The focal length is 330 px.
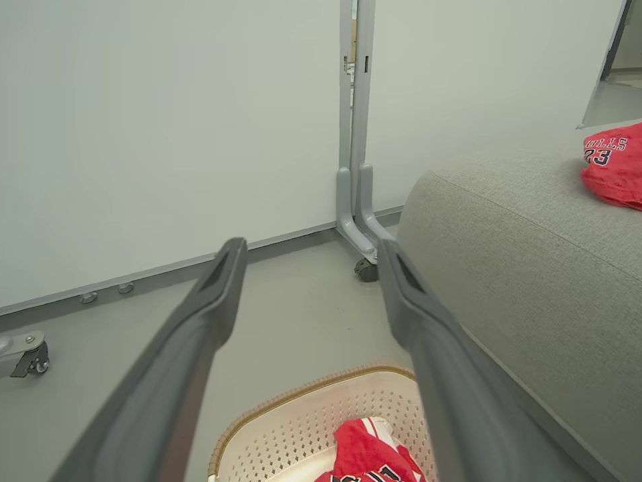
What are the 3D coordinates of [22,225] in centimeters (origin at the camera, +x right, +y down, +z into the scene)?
(-57.7, -3.0, 58.4)

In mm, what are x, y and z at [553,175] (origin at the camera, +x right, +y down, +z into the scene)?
(347, -99, 498)

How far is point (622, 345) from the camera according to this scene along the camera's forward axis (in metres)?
0.353

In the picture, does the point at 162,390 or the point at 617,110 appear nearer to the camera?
the point at 162,390

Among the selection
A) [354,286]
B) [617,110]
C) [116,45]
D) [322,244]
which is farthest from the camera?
[617,110]

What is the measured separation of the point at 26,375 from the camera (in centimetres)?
59.8

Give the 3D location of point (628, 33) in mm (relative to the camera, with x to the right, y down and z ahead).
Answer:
(3166, -2122, 3261)

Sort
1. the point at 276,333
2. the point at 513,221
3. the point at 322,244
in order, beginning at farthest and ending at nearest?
the point at 322,244 > the point at 276,333 > the point at 513,221

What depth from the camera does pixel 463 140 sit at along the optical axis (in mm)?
979

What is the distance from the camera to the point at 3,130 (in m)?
0.502

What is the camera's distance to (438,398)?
0.221ft

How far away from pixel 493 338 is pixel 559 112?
99.8 centimetres

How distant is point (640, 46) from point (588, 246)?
190.08 inches

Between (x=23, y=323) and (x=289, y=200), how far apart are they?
2.267 feet

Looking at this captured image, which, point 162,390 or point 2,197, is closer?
point 162,390

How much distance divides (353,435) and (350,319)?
11.16 inches

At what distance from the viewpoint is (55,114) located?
52.7 cm

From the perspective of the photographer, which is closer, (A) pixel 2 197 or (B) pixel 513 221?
(B) pixel 513 221

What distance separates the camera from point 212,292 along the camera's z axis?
81 millimetres

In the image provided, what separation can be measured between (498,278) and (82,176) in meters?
0.739

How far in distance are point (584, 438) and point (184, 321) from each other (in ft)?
1.765

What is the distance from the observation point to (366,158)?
0.865 meters

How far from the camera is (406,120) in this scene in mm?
859
